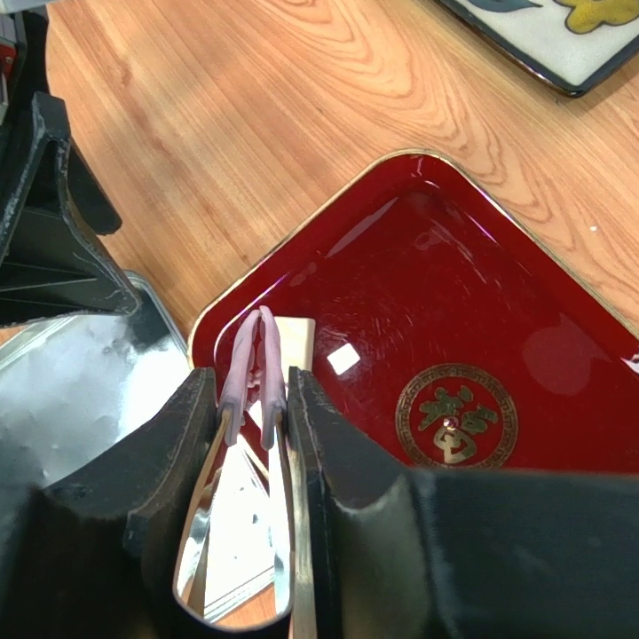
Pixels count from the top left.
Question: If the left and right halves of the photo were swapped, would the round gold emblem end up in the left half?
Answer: yes

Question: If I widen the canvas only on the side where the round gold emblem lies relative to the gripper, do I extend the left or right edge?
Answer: right

